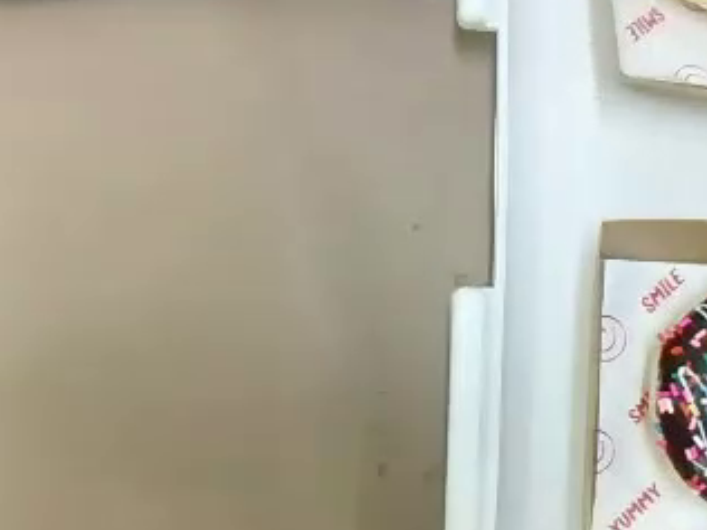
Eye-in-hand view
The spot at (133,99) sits 32.2 cm from the camera.
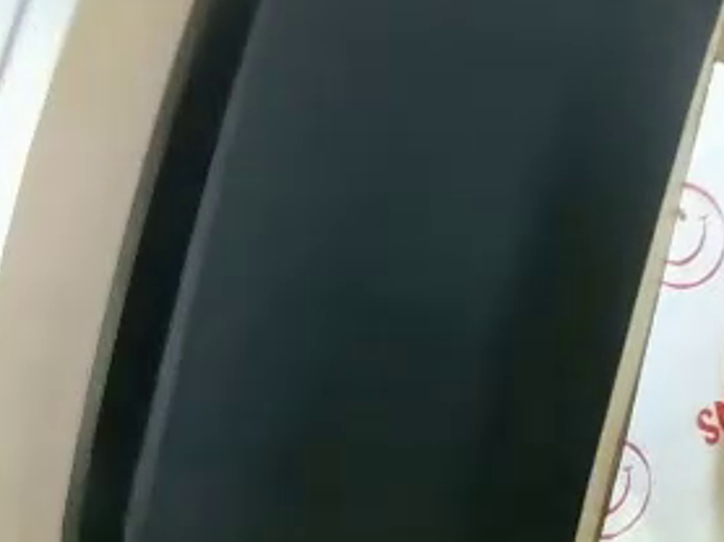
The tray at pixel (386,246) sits 24.1 cm from the camera.
